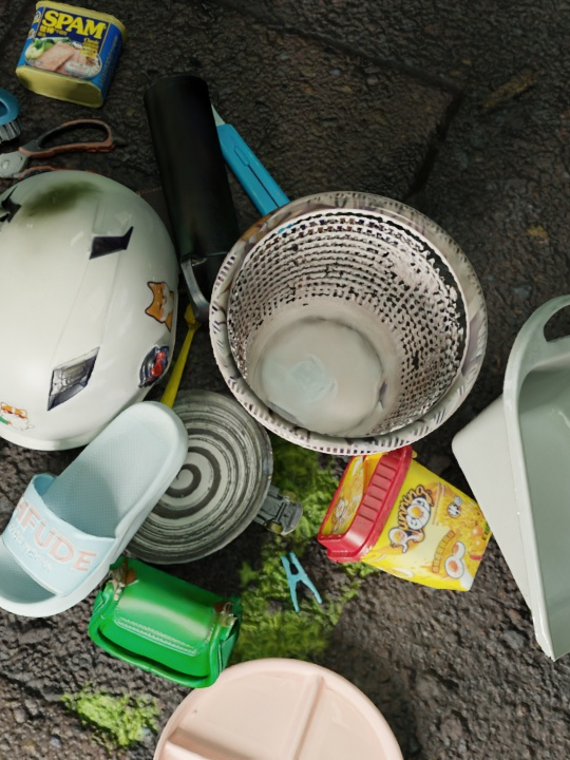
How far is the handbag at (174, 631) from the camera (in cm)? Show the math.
Edges: (96, 597), (232, 650)
True size across the view ≈ 13.0 cm
Apparent size = √((232 − 96)² + (650 − 597)²) = 146 px
Focal length ≈ 970 px
Distance = focal length × true size ÷ apparent size = 970 × 13.0 ÷ 146 = 86.4 cm
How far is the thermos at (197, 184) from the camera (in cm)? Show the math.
Edges: (152, 84), (205, 322)
True size across the view ≈ 24.1 cm
Apparent size = √((205 − 152)² + (322 − 84)²) = 244 px
Distance = focal length × true size ÷ apparent size = 970 × 24.1 ÷ 244 = 95.8 cm
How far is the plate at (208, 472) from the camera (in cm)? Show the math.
Edges: (223, 394), (167, 565)
True size across the view ≈ 17.1 cm
Apparent size = √((223 − 167)² + (565 − 394)²) = 180 px
Distance = focal length × true size ÷ apparent size = 970 × 17.1 ÷ 180 = 92.2 cm
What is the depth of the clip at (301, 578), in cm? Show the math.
Edges: (283, 555), (299, 611)
True size across the view ≈ 5.6 cm
Apparent size = √((299 − 283)² + (611 − 555)²) = 58 px
Distance = focal length × true size ÷ apparent size = 970 × 5.6 ÷ 58 = 93.7 cm
